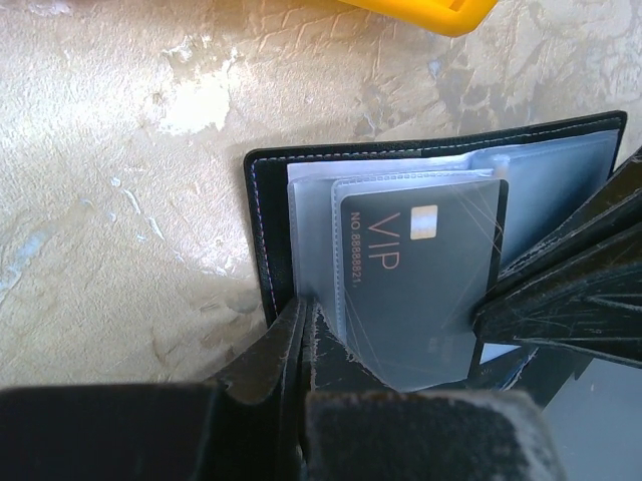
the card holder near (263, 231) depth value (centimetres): 13.4
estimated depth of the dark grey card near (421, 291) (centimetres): 13.5
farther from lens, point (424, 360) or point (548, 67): point (548, 67)
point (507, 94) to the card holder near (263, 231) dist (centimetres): 16.3
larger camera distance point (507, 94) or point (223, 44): point (507, 94)
